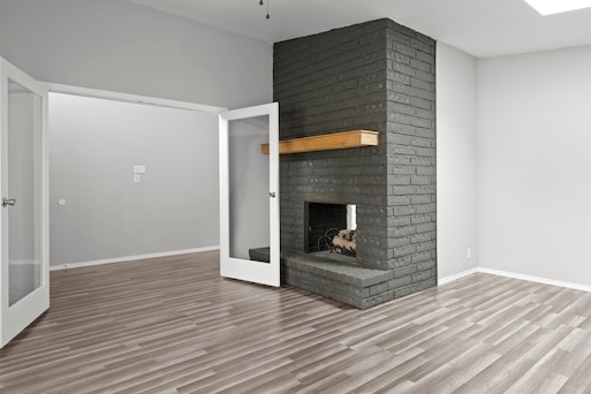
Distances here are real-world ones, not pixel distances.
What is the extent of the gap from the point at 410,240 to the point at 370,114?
139 cm

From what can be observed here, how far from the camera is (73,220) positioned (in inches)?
241

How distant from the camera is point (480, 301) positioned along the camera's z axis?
13.3 feet

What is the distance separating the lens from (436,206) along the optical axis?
4700 millimetres

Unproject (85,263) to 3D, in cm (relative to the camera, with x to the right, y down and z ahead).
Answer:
(-301, 94, 618)

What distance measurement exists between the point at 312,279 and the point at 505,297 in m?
1.98

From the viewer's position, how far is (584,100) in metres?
4.44

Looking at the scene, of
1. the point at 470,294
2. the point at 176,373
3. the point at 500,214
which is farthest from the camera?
the point at 500,214

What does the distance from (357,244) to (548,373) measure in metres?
2.12

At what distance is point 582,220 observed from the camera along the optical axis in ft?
14.9

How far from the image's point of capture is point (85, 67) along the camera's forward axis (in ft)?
12.5

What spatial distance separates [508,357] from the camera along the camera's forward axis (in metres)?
2.78

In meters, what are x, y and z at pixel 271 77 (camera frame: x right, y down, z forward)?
(-0.30, -1.52, 5.22)

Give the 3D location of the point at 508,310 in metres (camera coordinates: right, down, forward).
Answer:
(1.98, 1.05, 3.78)

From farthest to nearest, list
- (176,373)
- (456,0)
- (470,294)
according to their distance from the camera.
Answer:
(470,294) → (456,0) → (176,373)

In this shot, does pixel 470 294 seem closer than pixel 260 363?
No

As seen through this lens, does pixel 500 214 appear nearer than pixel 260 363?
No

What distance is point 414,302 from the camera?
13.3 feet

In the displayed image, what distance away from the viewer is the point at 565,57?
456 cm

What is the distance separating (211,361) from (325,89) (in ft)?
9.94

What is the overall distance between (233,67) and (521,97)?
354cm

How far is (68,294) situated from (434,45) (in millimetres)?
4854

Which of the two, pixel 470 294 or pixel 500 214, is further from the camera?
pixel 500 214
